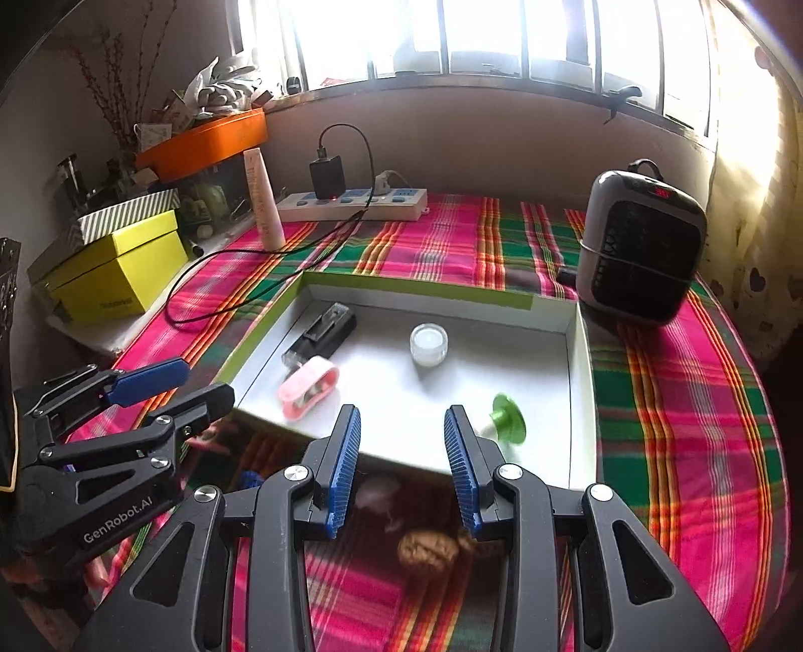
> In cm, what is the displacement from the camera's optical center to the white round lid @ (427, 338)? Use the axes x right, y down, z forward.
[2.0, 0.1, 22.1]
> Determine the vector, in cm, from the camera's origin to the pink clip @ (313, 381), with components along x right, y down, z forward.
[-5.6, 2.9, 19.5]
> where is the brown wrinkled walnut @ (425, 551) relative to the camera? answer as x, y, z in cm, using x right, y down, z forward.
[1.2, 10.0, 11.9]
